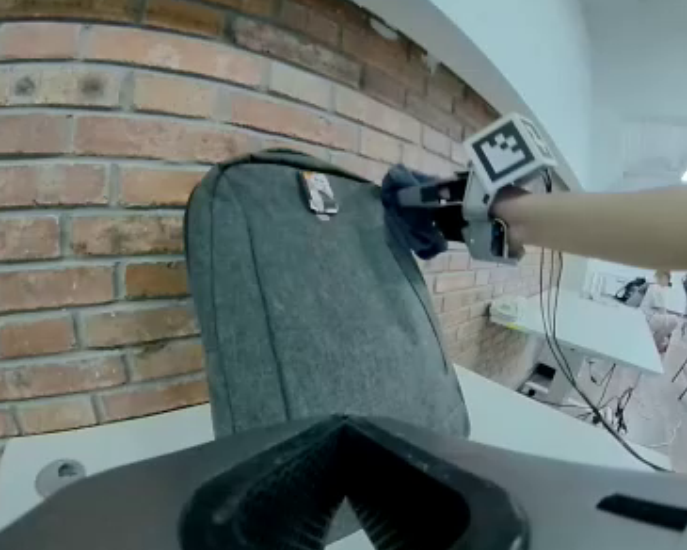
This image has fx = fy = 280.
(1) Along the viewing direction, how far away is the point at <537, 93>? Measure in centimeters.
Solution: About 65.9 centimeters.
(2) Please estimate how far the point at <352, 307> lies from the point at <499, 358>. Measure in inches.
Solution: About 49.9 inches.
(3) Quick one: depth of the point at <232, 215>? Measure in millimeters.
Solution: About 271 millimeters.
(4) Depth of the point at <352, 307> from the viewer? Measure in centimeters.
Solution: About 26.7 centimeters.
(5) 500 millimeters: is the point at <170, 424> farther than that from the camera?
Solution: No.
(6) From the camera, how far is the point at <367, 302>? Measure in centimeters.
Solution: About 28.0 centimeters.
